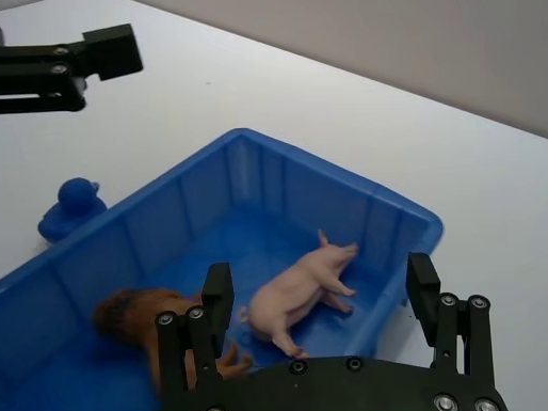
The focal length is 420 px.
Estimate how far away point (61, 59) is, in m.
0.154
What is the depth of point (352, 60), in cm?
57.3
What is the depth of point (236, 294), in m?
0.296
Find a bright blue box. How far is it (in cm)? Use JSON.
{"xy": [246, 204], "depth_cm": 36.2}
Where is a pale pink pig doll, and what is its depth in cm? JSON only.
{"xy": [284, 301], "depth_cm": 26.3}
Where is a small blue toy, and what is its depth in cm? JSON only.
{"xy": [78, 205], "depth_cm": 32.3}
